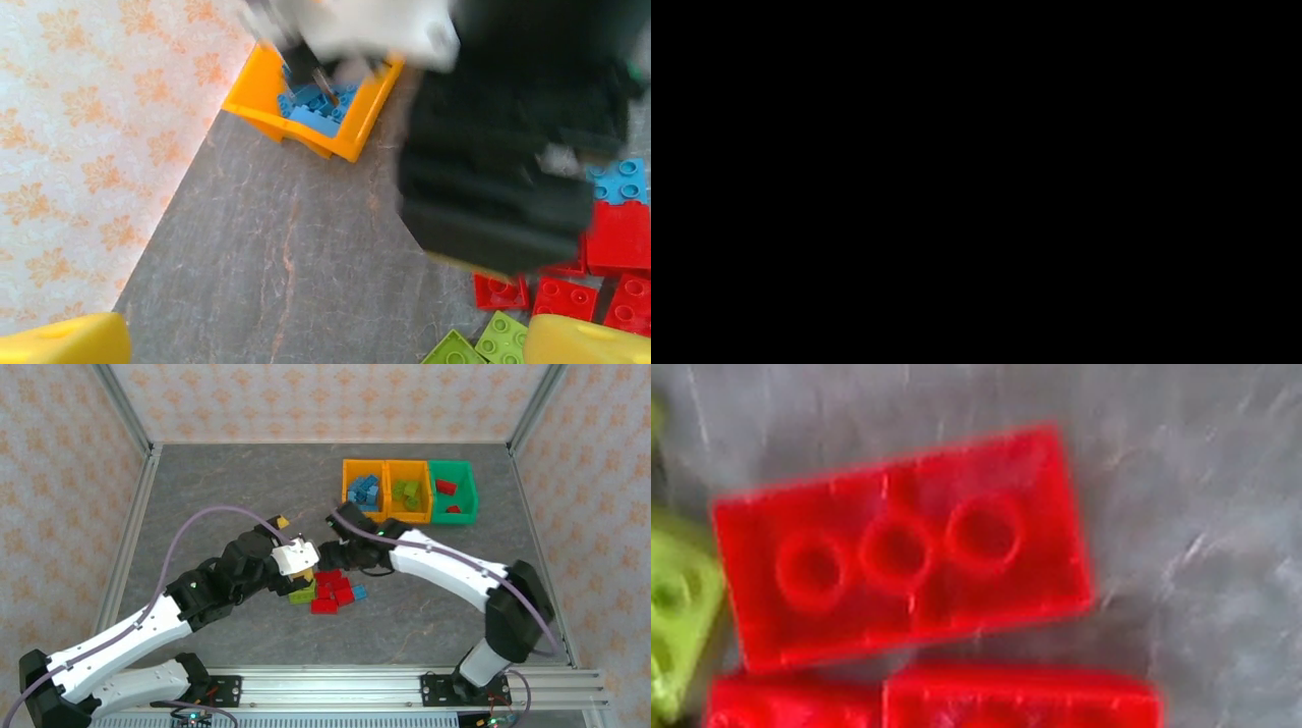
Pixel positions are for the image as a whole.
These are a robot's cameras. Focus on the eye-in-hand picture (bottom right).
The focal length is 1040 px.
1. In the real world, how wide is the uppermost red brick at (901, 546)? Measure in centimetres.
Width-wise, the uppermost red brick at (901, 546) comes in at 3.3 centimetres.
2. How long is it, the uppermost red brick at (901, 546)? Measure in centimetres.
The length of the uppermost red brick at (901, 546) is about 6.4 centimetres.
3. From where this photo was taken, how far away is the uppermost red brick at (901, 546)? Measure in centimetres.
The uppermost red brick at (901, 546) is at a depth of 18.6 centimetres.
